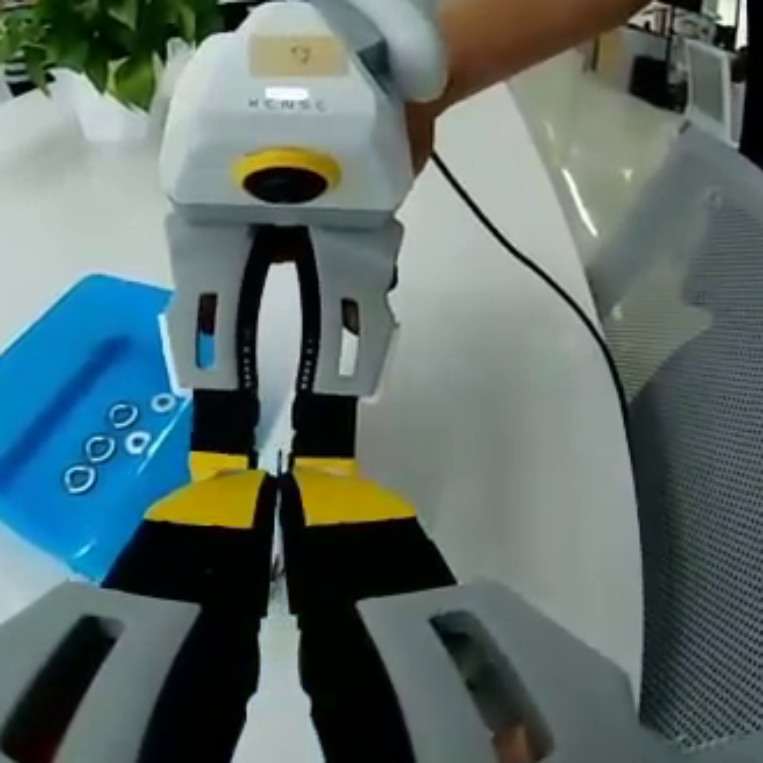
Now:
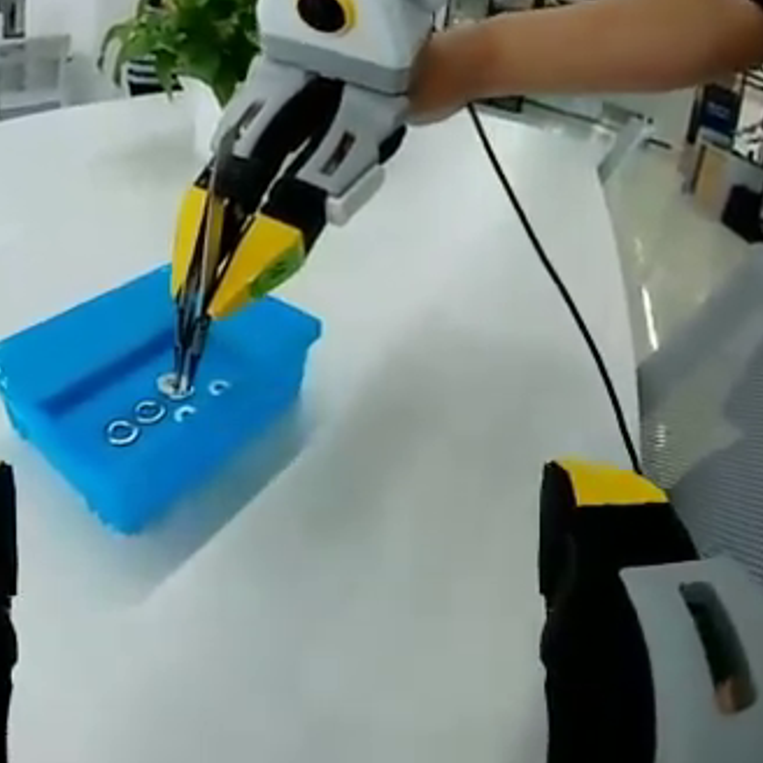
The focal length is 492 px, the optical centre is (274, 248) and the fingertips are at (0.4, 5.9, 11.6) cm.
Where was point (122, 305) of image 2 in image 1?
[48, 338]
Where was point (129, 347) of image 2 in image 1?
[64, 382]
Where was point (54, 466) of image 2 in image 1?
[21, 534]
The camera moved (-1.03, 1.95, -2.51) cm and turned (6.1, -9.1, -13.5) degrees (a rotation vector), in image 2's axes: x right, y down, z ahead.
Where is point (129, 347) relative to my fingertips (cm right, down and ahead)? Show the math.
Match in image 1: (64, 382)
Lens distortion: large, but it mostly cancels out here
With the camera's turn undone = (64, 382) rotated by (-6.1, 9.1, 13.5) degrees = (116, 387)
Shift in y = 387 - 347 = 40 px
Pixels from centre = 387 - 248 = 139 px
Depth = (focal length · move down - pixels from centre · move ahead) / shift = (492 · 1.95 - 139 · (-2.51)) / 40 = (959.4 - (-348.89)) / 40 = 1308.29 / 40 = 32.7 cm
Right of the camera ≈ -10.2 cm
Down from the camera ≈ 6.9 cm
From the fingertips = (right, down, depth) - fingertips = (-10.2, 6.9, 32.7) - (0.4, 5.9, 11.6) = (-10.6, 1.0, 21.1) cm
Between the fingers? no
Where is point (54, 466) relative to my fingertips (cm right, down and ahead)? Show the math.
Match in image 1: (21, 534)
Lens distortion: too large to triangulate
Depth by eye ≈ 21.8 cm
Right of the camera ≈ -11.4 cm
Down from the camera ≈ 11.3 cm
From the fingertips = (right, down, depth) - fingertips = (-11.4, 11.3, 21.8) - (0.4, 5.9, 11.6) = (-11.8, 5.4, 10.2) cm
Between the fingers? no
